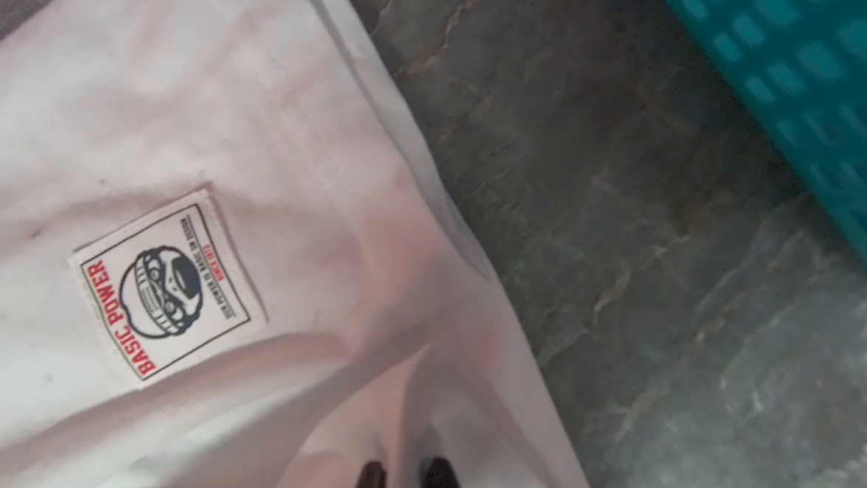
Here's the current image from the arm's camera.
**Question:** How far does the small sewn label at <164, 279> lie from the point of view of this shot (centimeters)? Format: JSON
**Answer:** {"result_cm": 12.9}

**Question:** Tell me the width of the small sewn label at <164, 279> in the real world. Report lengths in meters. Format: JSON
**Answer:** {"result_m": 0.039}

